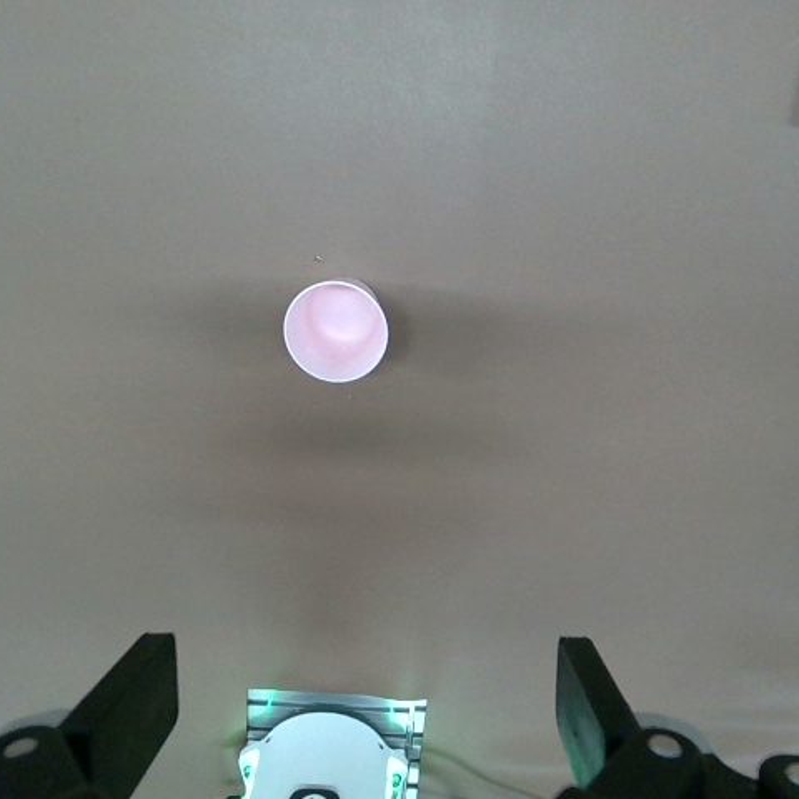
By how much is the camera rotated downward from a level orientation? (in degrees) 70
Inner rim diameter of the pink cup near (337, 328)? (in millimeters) 69
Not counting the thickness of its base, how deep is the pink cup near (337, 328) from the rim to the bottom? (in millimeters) 78
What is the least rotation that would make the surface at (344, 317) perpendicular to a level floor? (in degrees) 87
